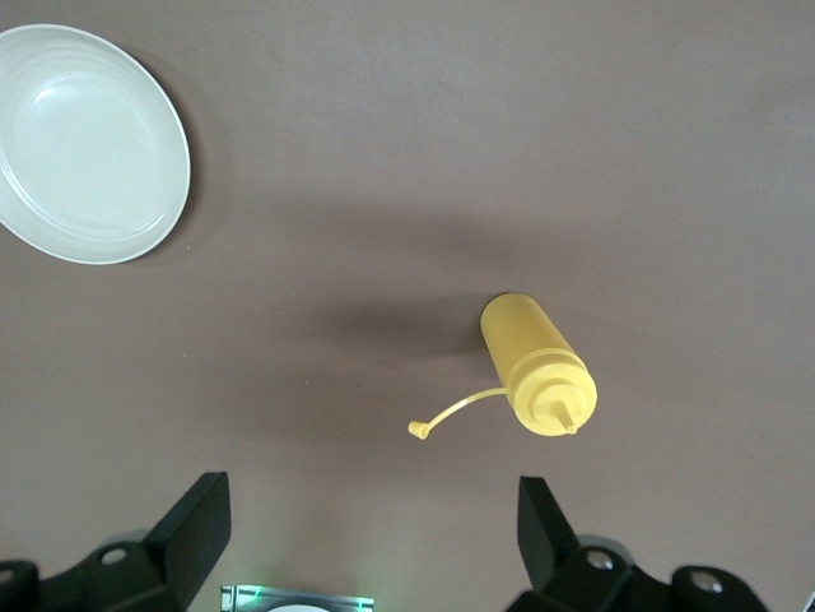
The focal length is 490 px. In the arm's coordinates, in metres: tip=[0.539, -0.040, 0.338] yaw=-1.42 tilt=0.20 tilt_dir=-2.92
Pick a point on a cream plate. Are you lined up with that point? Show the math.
Cream plate: pixel (94, 153)
Spot straight below the gripper: (390, 262)
Gap right in the image ≈ -0.269 m
Gap up in the image ≈ 0.109 m
Image right, in the arm's axes = (cos(yaw), sin(yaw)) = (cos(-1.42), sin(-1.42)) = (0.150, -0.989)
Image up, in the arm's axes = (-sin(yaw), cos(yaw)) = (0.989, 0.150)
Move = gap right × image right + gap up × image up = -0.269 × (0.150, -0.989) + 0.109 × (0.989, 0.150) = (0.067, 0.282) m
New position = tip + move = (0.539, -0.040) + (0.067, 0.282) = (0.606, 0.242) m
Length of the move = √(0.067² + 0.282²) = 0.290 m
Lined up (within 0.02 m)? 0.290 ≥ 0.02, so no
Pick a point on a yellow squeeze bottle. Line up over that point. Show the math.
Yellow squeeze bottle: pixel (550, 389)
Spot straight below the gripper: (390, 262)
Gap right in the image ≈ 0.114 m
Gap up in the image ≈ -0.056 m
Image right, in the arm's axes = (cos(yaw), sin(yaw)) = (cos(-1.42), sin(-1.42)) = (0.150, -0.989)
Image up, in the arm's axes = (-sin(yaw), cos(yaw)) = (0.989, 0.150)
Move = gap right × image right + gap up × image up = 0.114 × (0.150, -0.989) + (-0.056) × (0.989, 0.150) = (-0.038, -0.121) m
New position = tip + move = (0.539, -0.040) + (-0.038, -0.121) = (0.501, -0.161) m
Length of the move = √((-0.038)² + (-0.121)²) = 0.127 m
Lined up before the move (within 0.02 m)? 0.127 ≥ 0.02, so no
